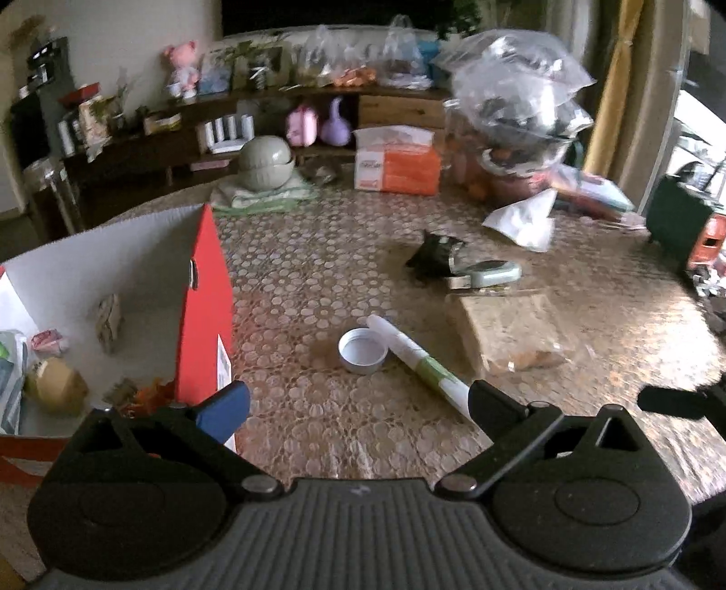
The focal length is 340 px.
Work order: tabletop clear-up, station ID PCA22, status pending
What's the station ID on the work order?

PCA22

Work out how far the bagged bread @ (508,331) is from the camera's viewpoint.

11.2 in.

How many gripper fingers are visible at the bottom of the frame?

Two

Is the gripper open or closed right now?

The gripper is open.

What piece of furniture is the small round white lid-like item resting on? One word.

Table

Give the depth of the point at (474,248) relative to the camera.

16.4 in.

